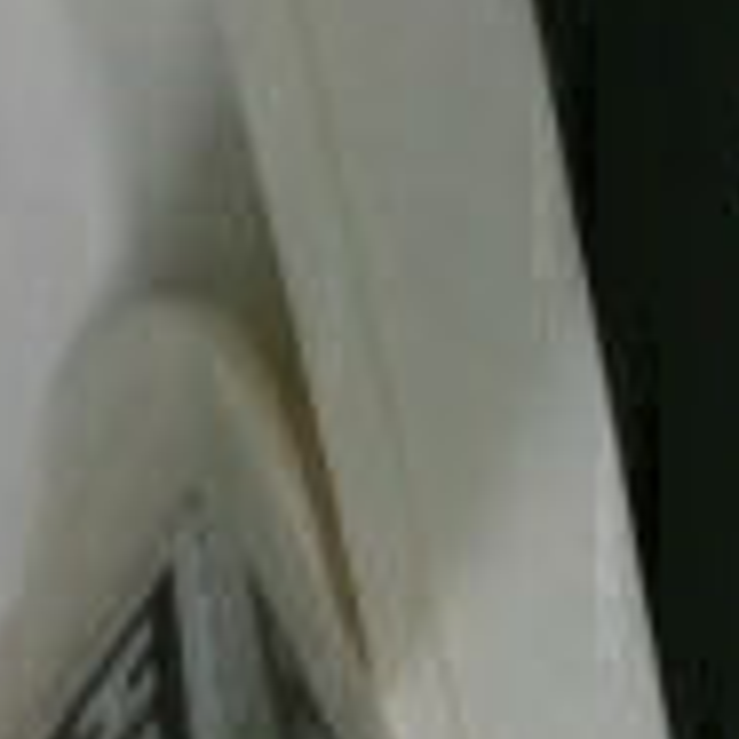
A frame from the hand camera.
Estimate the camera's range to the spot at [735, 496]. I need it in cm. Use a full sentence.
Relative to the camera, the spot at [735, 496] sits at a depth of 16.7 centimetres.
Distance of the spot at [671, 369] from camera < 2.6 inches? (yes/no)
No
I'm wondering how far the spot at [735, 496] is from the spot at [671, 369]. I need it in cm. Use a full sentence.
The vector from the spot at [671, 369] to the spot at [735, 496] has a length of 1.3 centimetres.
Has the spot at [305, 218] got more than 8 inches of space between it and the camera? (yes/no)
No
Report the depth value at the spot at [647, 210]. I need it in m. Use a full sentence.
The depth of the spot at [647, 210] is 0.158 metres.
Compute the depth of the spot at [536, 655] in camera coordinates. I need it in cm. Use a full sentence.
The z-distance from the camera to the spot at [536, 655] is 13.3 centimetres.
